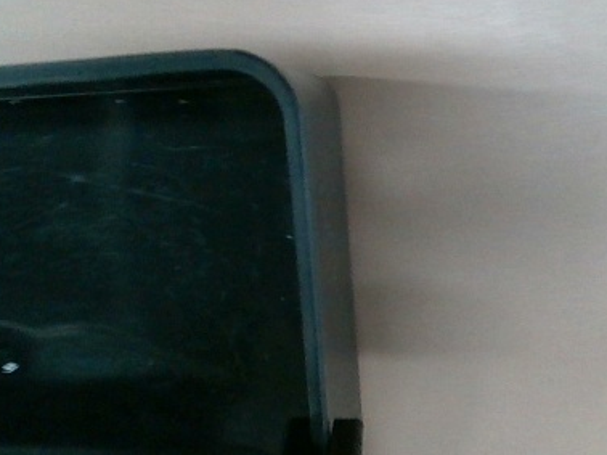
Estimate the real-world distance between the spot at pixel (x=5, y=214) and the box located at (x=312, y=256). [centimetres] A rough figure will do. 17 centimetres.
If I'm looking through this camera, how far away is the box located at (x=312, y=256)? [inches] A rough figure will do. 5 inches.
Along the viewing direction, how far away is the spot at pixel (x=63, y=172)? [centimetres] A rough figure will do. 24 centimetres.
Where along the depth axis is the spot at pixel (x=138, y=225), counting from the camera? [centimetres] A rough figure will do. 25 centimetres.
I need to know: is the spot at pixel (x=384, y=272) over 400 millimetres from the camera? No.
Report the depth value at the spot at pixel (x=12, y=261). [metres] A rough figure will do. 0.26 metres.
